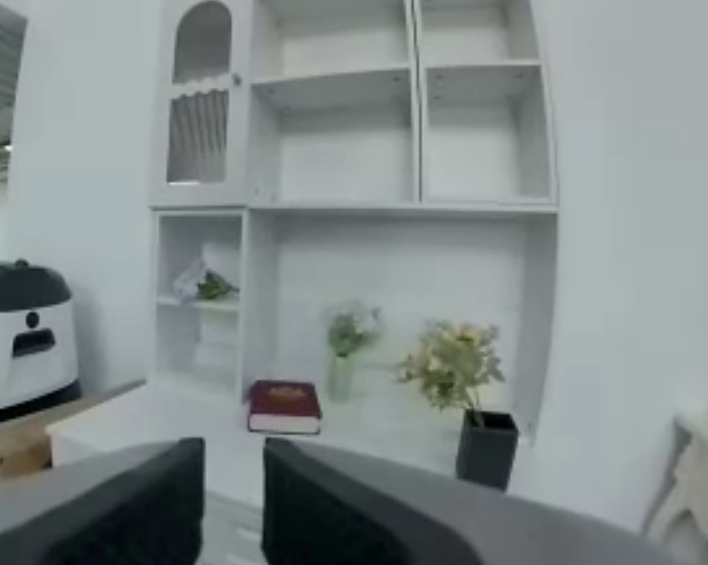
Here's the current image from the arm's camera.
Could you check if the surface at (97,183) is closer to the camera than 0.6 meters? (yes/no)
No.

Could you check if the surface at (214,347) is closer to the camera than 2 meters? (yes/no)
Yes.

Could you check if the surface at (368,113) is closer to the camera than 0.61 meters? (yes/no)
No.

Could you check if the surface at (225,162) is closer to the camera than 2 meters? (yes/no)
Yes.

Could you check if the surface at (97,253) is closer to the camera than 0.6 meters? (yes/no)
No.

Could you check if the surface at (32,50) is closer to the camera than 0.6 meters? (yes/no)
No.

